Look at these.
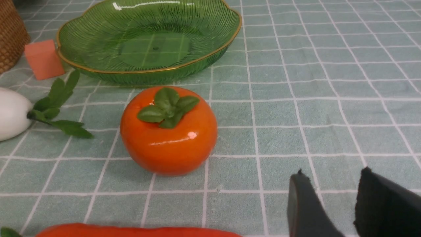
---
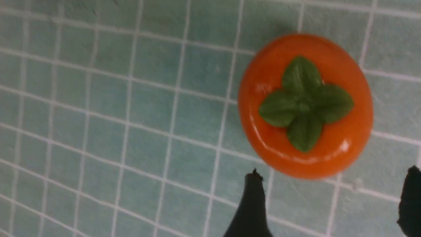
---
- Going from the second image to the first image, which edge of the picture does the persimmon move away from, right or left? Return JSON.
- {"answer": "right"}
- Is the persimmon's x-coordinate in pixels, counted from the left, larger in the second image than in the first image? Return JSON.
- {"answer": "yes"}
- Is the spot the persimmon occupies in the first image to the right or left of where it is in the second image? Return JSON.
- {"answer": "left"}
